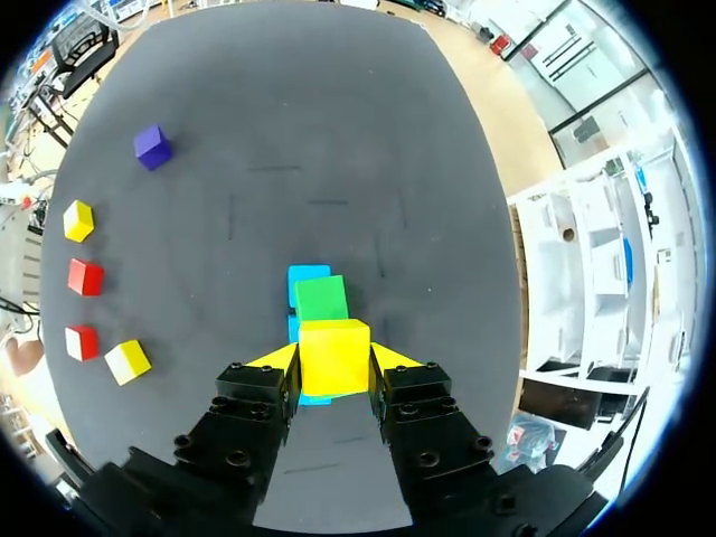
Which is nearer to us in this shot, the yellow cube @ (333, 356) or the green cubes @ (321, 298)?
yellow cube
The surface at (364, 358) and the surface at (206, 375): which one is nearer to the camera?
surface at (364, 358)
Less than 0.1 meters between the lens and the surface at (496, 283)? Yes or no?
no
